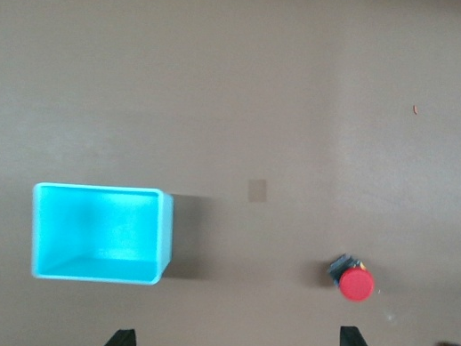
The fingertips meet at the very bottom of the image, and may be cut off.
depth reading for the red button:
38cm.
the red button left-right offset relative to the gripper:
Right by 12cm.
